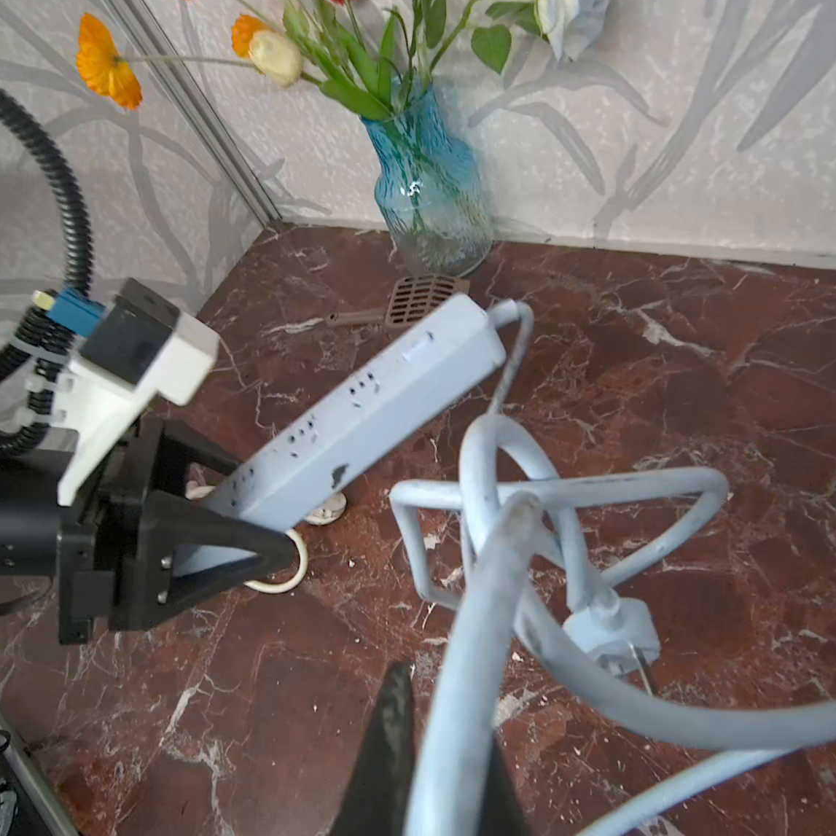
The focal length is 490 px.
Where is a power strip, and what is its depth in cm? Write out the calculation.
Position in the image: (448, 351)
Edges: (235, 517), (490, 320)
Size in pixels = √((490 - 235)² + (517 - 320)²) = 322 px
Physical size ≈ 16.2 cm
Depth = focal length × physical size / size in pixels = 490 × 16.2 / 322 = 24.7 cm
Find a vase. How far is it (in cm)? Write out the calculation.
Position in the image: (428, 193)
Edges: (381, 212), (477, 169)
Size in pixels = √((477 - 381)² + (212 - 169)²) = 105 px
Physical size ≈ 12.0 cm
Depth = focal length × physical size / size in pixels = 490 × 12.0 / 105 = 56.0 cm
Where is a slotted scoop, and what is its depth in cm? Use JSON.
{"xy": [419, 294], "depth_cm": 60.3}
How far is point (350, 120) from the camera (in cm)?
65.6
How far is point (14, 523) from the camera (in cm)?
21.7
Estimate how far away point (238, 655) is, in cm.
46.3
